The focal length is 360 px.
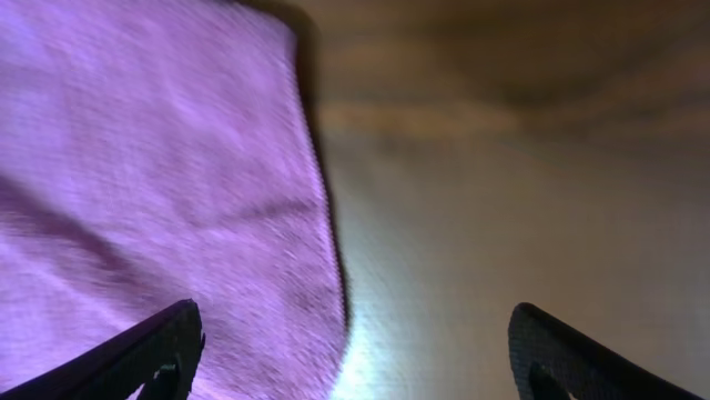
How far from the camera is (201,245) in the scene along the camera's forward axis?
18.9 centimetres

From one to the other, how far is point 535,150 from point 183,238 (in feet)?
0.583

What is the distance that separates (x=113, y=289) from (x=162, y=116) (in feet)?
0.337

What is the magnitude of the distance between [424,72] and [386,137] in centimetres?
3.2

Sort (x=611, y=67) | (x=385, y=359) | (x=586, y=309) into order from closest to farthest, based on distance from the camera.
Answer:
(x=611, y=67)
(x=586, y=309)
(x=385, y=359)

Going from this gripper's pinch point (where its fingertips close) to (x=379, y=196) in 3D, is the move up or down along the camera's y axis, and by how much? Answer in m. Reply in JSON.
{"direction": "up", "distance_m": 0.036}

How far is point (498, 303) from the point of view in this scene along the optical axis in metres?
0.173

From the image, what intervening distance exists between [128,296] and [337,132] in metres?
0.150

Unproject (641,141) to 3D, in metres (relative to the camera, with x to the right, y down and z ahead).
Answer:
(0.122, -0.024, 0.150)

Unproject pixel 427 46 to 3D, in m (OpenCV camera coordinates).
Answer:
(0.033, -0.066, 0.156)

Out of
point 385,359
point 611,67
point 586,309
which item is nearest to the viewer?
point 611,67

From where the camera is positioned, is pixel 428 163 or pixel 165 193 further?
pixel 165 193

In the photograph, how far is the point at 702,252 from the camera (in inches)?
6.10

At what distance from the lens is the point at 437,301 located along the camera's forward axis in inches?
6.99

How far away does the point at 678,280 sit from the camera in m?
0.159

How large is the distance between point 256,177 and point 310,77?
54mm

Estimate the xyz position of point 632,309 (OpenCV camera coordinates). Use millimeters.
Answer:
(129, 51, 164)

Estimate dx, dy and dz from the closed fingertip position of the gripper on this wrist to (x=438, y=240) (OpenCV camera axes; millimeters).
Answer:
(42, -15, 77)

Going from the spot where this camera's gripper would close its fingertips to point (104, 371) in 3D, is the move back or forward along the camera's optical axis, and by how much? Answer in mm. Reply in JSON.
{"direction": "back", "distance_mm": 34}

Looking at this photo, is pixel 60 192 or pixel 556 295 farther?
pixel 60 192

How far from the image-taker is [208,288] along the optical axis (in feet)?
0.634

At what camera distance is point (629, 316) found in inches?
6.49

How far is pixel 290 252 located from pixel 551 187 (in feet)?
0.416

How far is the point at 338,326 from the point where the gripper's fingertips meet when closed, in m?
0.098

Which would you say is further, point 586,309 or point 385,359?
point 385,359

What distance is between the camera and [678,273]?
15.8cm

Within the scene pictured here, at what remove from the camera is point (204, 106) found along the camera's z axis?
0.174 m
